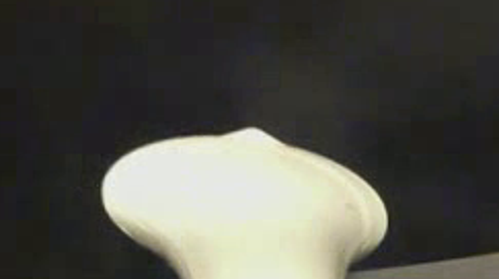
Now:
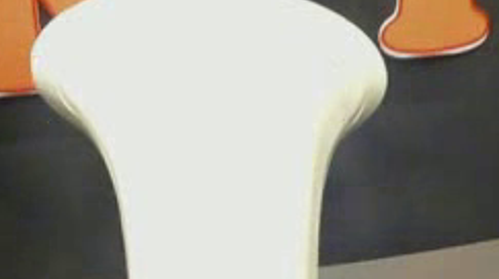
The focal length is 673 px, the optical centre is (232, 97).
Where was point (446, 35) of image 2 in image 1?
out of view
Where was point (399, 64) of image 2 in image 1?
out of view
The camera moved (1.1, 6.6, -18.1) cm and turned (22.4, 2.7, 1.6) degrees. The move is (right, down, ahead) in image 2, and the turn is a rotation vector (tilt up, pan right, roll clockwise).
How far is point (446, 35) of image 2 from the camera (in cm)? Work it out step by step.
Match in image 1: out of view, so can't triangulate
Estimated depth ≈ 94.4 cm
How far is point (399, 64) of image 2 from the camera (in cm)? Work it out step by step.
Match in image 1: out of view, so can't triangulate
Estimated depth ≈ 95.0 cm
